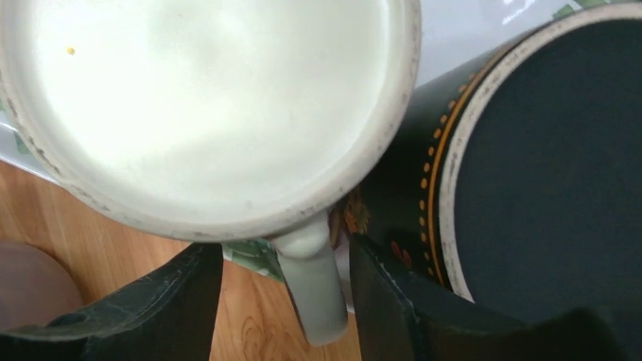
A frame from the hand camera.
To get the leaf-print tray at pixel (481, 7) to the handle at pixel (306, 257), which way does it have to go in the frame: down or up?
down

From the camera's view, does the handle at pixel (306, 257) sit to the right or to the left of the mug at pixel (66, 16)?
right

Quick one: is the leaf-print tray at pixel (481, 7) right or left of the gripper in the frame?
right

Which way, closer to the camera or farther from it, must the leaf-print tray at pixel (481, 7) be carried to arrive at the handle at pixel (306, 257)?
closer

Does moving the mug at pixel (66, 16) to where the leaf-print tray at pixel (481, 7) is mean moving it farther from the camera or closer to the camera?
farther

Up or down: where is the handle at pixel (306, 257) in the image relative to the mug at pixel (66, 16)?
down

